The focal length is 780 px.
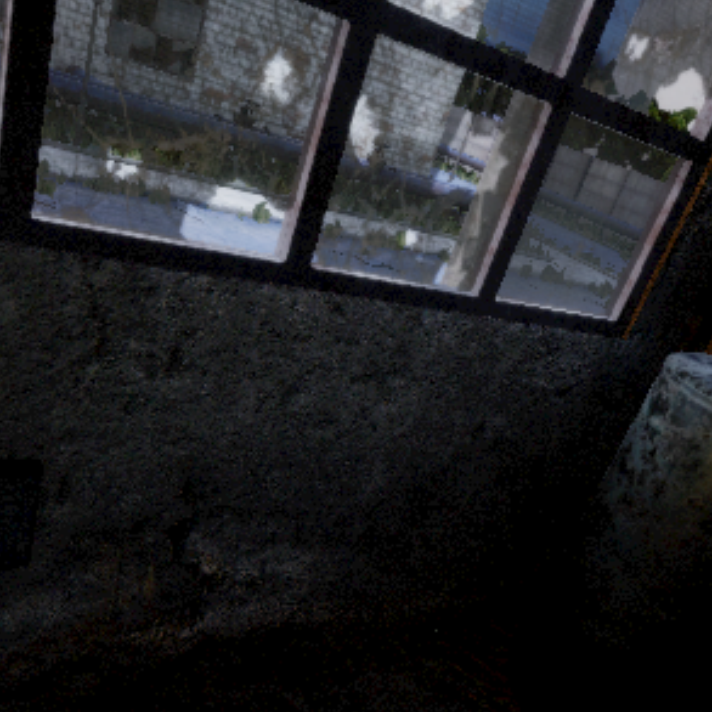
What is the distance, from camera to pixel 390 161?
32.3 m

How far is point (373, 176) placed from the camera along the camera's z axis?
26816 mm

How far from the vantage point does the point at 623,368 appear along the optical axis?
569cm

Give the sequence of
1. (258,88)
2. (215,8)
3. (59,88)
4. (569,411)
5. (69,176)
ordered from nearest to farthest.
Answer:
1. (569,411)
2. (69,176)
3. (59,88)
4. (215,8)
5. (258,88)

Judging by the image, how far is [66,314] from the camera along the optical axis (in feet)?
11.3

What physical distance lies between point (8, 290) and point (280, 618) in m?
2.79

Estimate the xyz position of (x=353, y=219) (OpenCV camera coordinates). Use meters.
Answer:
(-0.07, -3.76, 23.95)

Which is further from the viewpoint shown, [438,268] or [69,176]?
[438,268]

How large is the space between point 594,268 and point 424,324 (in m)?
28.9

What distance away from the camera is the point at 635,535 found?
4776mm

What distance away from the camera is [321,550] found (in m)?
4.91

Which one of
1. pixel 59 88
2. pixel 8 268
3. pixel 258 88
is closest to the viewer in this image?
pixel 8 268

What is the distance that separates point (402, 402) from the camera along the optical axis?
15.4ft

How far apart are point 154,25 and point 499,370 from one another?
31.5m

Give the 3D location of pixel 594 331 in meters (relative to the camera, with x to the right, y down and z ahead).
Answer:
(1.62, -0.12, 5.40)

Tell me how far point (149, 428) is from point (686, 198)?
372cm

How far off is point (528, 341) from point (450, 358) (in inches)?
24.1

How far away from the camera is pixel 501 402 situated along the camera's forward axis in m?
5.17

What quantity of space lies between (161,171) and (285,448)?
58.9 feet

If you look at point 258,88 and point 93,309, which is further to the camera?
point 258,88

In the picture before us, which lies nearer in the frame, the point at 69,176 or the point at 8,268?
the point at 8,268

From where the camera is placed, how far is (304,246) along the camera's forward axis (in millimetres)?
3974

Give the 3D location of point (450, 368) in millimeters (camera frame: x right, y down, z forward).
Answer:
(578, 111, 4793)
